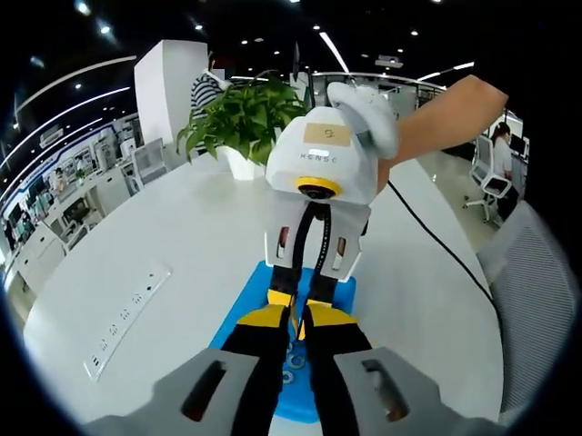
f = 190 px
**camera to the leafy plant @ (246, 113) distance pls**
41.7 centimeters.

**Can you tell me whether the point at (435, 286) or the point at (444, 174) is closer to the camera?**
The point at (435, 286).

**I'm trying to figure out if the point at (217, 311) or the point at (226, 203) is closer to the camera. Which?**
The point at (217, 311).

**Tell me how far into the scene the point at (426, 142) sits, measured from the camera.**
16.5 centimeters.

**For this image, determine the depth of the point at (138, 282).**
26.3 centimeters.

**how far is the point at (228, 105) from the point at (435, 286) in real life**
61.8 centimeters.

